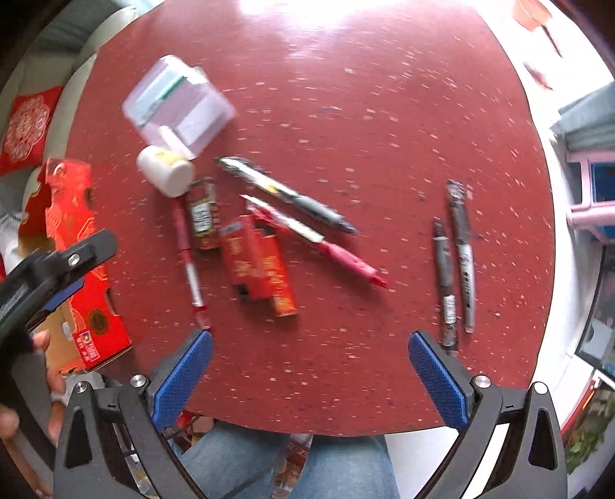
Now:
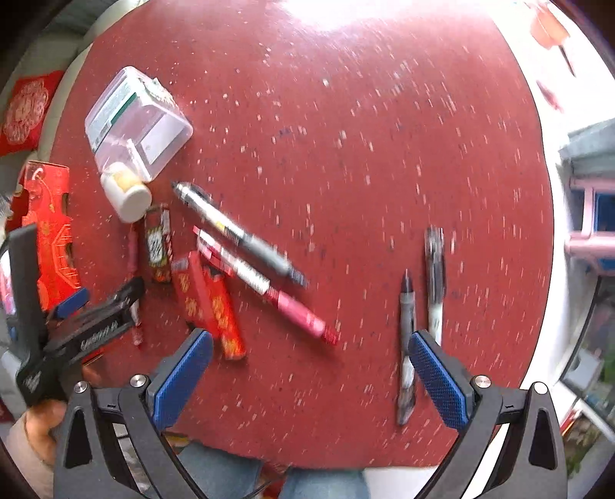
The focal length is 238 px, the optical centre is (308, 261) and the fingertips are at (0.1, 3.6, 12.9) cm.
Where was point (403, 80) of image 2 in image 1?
[411, 67]
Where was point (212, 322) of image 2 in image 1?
[264, 280]
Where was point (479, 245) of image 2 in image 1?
[491, 194]
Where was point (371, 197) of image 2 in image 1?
[399, 159]
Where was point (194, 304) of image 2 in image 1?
[247, 265]
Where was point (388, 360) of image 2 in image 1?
[431, 302]
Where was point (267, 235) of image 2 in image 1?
[315, 194]
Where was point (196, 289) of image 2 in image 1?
[250, 249]
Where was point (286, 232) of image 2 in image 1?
[331, 191]
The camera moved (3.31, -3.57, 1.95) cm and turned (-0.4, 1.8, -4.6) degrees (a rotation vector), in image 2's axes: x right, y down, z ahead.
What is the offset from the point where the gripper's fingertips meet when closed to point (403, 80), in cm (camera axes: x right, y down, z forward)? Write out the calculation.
In image 1: (411, 67)
Lens distortion: too large to triangulate
Estimated depth ≈ 13.7 cm
Right of the camera ≈ 7.5 cm
Down from the camera ≈ -14.5 cm
Offset = (right, down, depth) - fingertips = (7.5, -14.5, 13.7) - (0.1, 3.6, 12.9) = (7.4, -18.1, 0.8) cm
If I closed now, would that point be between the fingertips? no
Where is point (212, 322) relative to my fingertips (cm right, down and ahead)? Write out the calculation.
In image 1: (264, 280)
Lens distortion: too large to triangulate
Estimated depth ≈ 17.3 cm
Right of the camera ≈ -7.6 cm
Down from the camera ≈ 4.8 cm
Offset = (right, down, depth) - fingertips = (-7.6, 4.8, 17.3) - (0.1, 3.6, 12.9) = (-7.7, 1.2, 4.4) cm
If I closed now, would that point be between the fingertips? no
